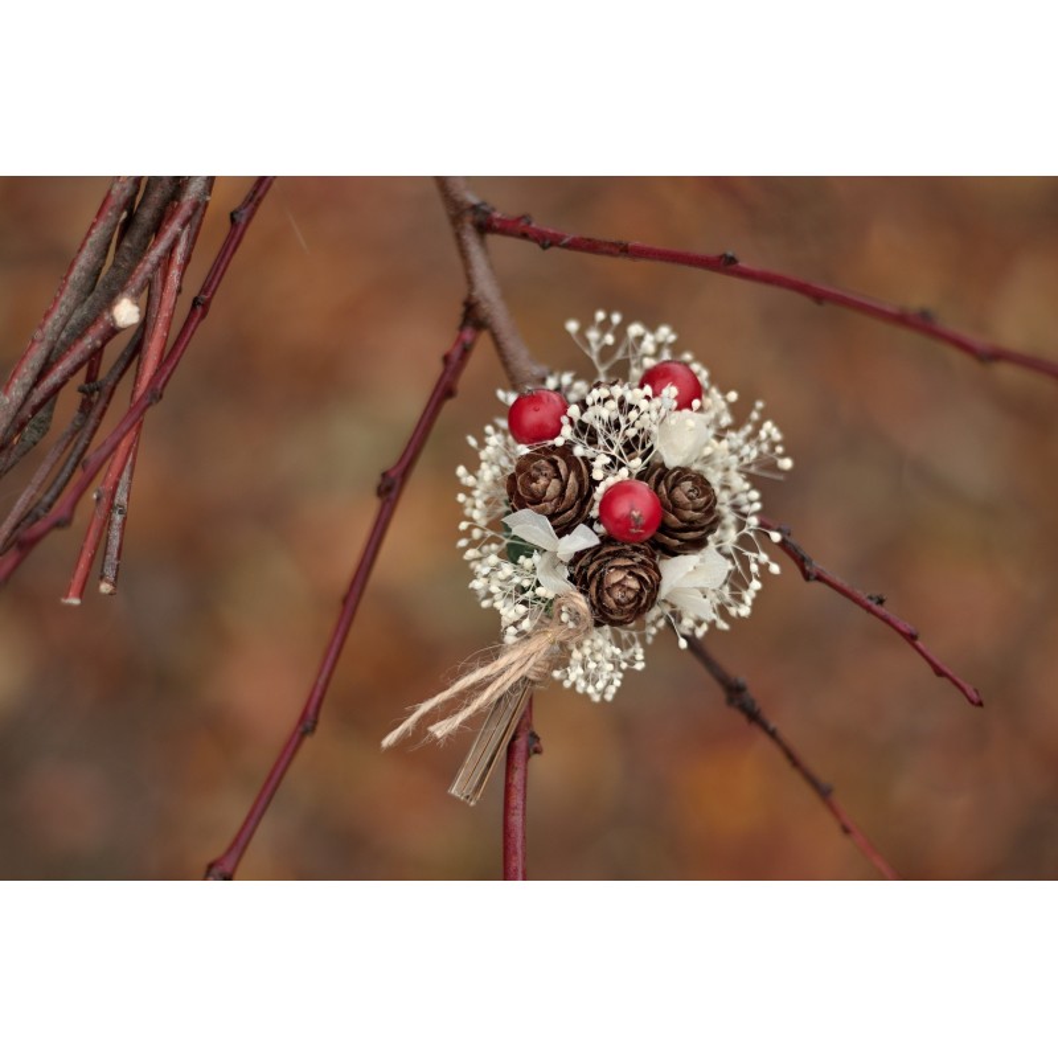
What is the true 3D distance from the spot at (187, 540) to the brown pine cone at (683, 508), in centimetres? Tell me briefly. Answer: Best guess: 16.1 cm.
From the camera, how far is the jute twine, in centimetres? Tell me briefly. Answer: 29.6 cm from the camera.
At what distance from the camera does the small bouquet appear, in centimetres? Tell me briefly. Answer: Around 29.3 cm.
